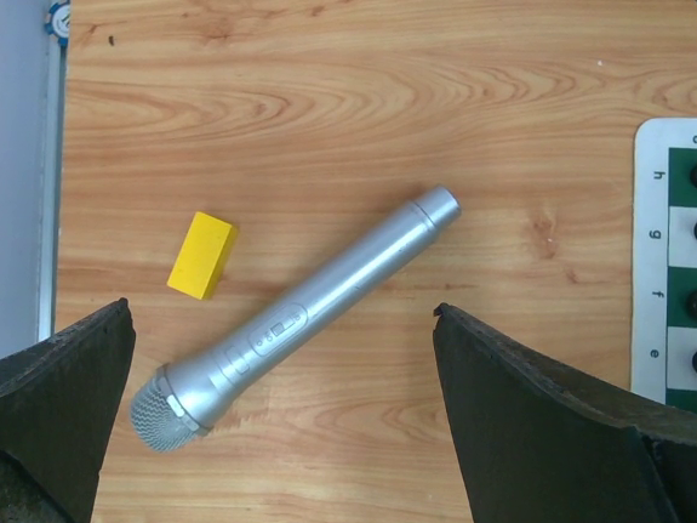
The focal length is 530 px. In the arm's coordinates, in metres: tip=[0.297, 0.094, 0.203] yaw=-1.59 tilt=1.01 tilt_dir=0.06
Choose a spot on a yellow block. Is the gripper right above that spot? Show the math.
Yellow block: at (209, 240)
Going straight down, the gripper lands at: (318, 313)
Gap right in the image ≈ -0.068 m
Gap up in the image ≈ 0.044 m
Image right, in the arm's axes = (cos(yaw), sin(yaw)) = (cos(-1.59), sin(-1.59)) = (-0.019, -1.000)
Image up, in the arm's axes = (-sin(yaw), cos(yaw)) = (1.000, -0.019)
Move = gap right × image right + gap up × image up = -0.068 × (-0.019, -1.000) + 0.044 × (1.000, -0.019) = (0.045, 0.067) m
New position = tip + move = (0.297, 0.094) + (0.045, 0.067) = (0.342, 0.161) m
Length of the move = √(0.045² + 0.067²) = 0.081 m
Lined up (within 0.02 m)? 0.081 ≥ 0.02, so no
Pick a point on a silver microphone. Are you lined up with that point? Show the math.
Silver microphone: at (194, 387)
Going straight down, the gripper lands at: (318, 313)
Gap right in the image ≈ -0.070 m
Gap up in the image ≈ -0.043 m
Image right, in the arm's axes = (cos(yaw), sin(yaw)) = (cos(-1.59), sin(-1.59)) = (-0.019, -1.000)
Image up, in the arm's axes = (-sin(yaw), cos(yaw)) = (1.000, -0.019)
Move = gap right × image right + gap up × image up = -0.070 × (-0.019, -1.000) + (-0.043) × (1.000, -0.019) = (-0.042, 0.071) m
New position = tip + move = (0.297, 0.094) + (-0.042, 0.071) = (0.255, 0.165) m
Length of the move = √((-0.042)² + 0.071²) = 0.082 m
Lined up (within 0.02 m)? 0.082 ≥ 0.02, so no
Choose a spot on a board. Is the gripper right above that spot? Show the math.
Board: at (680, 266)
Going straight down, the gripper lands at: (318, 313)
Gap right in the image ≈ 0.220 m
Gap up in the image ≈ 0.031 m
Image right, in the arm's axes = (cos(yaw), sin(yaw)) = (cos(-1.59), sin(-1.59)) = (-0.019, -1.000)
Image up, in the arm's axes = (-sin(yaw), cos(yaw)) = (1.000, -0.019)
Move = gap right × image right + gap up × image up = 0.220 × (-0.019, -1.000) + 0.031 × (1.000, -0.019) = (0.027, -0.221) m
New position = tip + move = (0.297, 0.094) + (0.027, -0.221) = (0.324, -0.127) m
Length of the move = √(0.027² + (-0.221)²) = 0.223 m
Lined up (within 0.02 m)? 0.223 ≥ 0.02, so no
